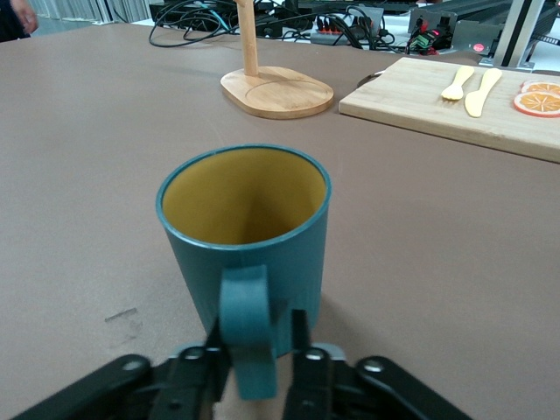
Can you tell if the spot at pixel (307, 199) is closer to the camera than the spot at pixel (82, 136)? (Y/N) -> Y
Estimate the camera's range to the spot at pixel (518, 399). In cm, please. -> 17.2 centimeters
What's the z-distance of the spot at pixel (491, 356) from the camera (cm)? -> 18.9 centimeters
